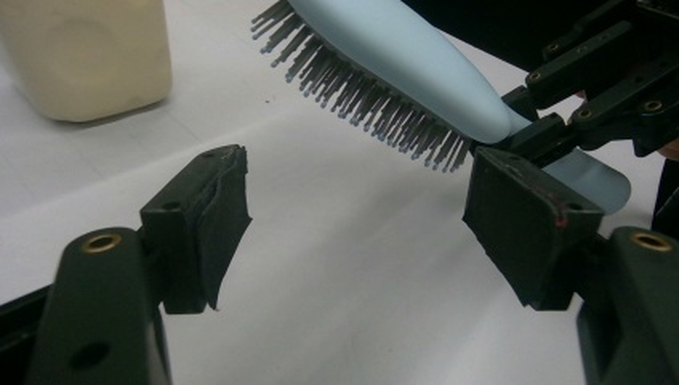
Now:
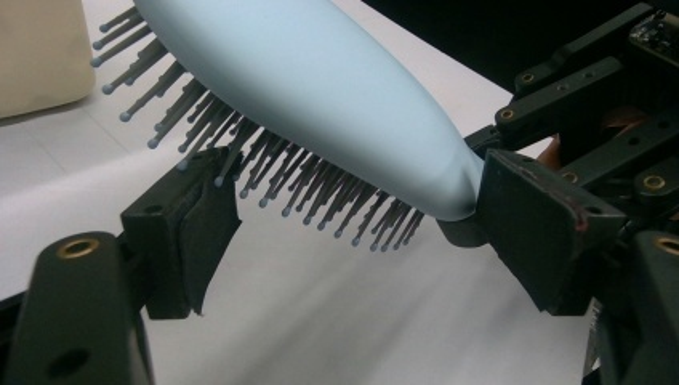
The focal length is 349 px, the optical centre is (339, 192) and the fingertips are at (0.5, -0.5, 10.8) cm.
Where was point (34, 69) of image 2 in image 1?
[130, 75]
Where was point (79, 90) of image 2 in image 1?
[160, 93]
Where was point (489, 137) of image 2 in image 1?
[519, 94]
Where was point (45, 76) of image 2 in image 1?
[138, 80]
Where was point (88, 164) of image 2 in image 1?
[171, 151]
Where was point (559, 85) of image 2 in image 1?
[579, 48]
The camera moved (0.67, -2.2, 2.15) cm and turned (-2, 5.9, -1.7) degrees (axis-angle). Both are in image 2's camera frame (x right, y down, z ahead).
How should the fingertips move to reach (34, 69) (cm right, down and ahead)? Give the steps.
Same point in image 1: (130, 75)
Lens distortion: small
Corrected for the turn = (130, 75) rotated by (2, -5.9, 1.7) degrees = (79, 45)
Parallax in x = 79 - 34 = 45 px
Pixels from centre = 79 - 339 = -260 px
Depth = (focal length * move right - pixels from centre * move ahead) / parallax = (349 * 0.67 - (-260) * 2.15) / 45 = (233.83 - (-559)) / 45 = 792.83 / 45 = 17.6 cm
Right of the camera ≈ -15.6 cm
Down from the camera ≈ -6.3 cm
From the fingertips = (right, down, depth) - fingertips = (-15.6, -6.3, 17.6) - (0.5, -0.5, 10.8) = (-16.1, -5.8, 6.8) cm
Between the fingers? no
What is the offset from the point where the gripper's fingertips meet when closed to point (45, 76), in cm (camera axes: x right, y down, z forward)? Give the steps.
Same point in image 1: (138, 80)
Lens distortion: small
Corrected for the turn = (138, 80) rotated by (2, -5.9, 1.7) degrees = (88, 51)
Parallax in x = 88 - 45 = 43 px
Pixels from centre = 88 - 339 = -251 px
Depth = (focal length * move right - pixels from centre * move ahead) / parallax = (349 * 0.67 - (-251) * 2.15) / 43 = (233.83 - (-539.65)) / 43 = 773.48 / 43 = 18.0 cm
Right of the camera ≈ -15.4 cm
Down from the camera ≈ -6.1 cm
From the fingertips = (right, down, depth) - fingertips = (-15.4, -6.1, 18.0) - (0.5, -0.5, 10.8) = (-15.9, -5.6, 7.2) cm
Between the fingers? no
